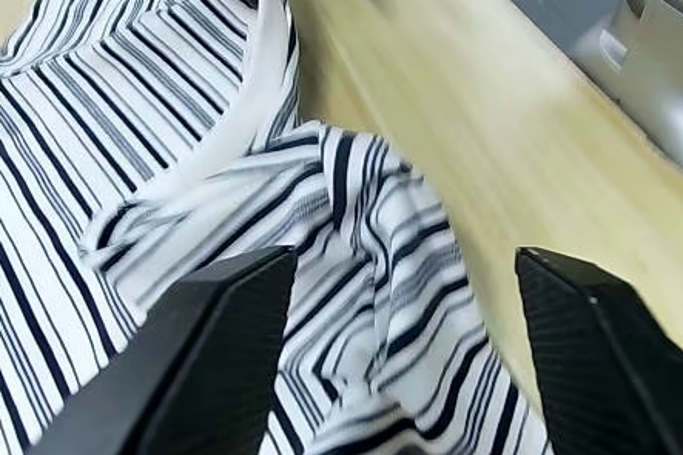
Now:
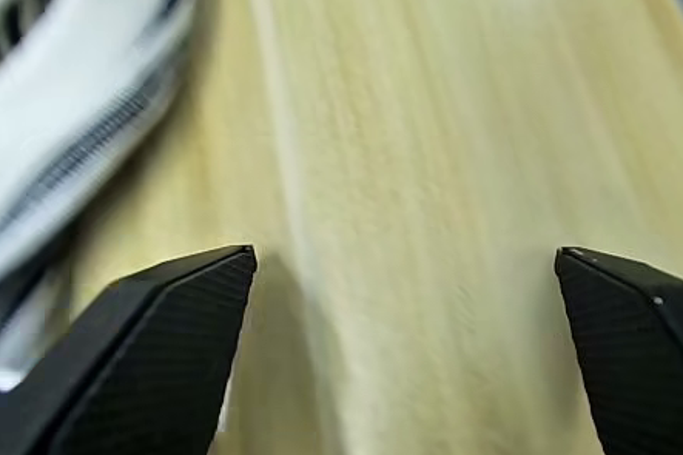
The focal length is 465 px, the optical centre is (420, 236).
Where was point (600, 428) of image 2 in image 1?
on the gripper
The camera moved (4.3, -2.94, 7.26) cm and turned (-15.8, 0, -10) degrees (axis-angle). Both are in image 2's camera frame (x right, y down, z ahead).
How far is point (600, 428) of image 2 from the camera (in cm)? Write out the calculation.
Match in image 1: it moves with the camera, so can't triangulate
Estimated depth ≈ 8.9 cm
